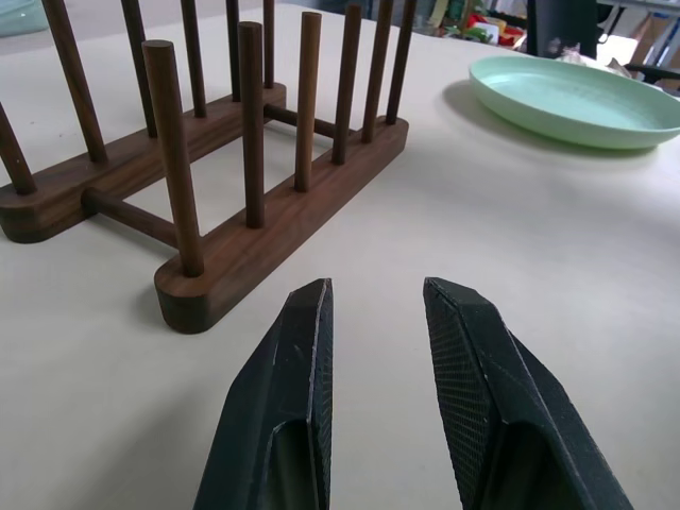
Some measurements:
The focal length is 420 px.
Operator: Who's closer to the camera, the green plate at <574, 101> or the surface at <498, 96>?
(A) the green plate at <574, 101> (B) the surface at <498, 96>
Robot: B
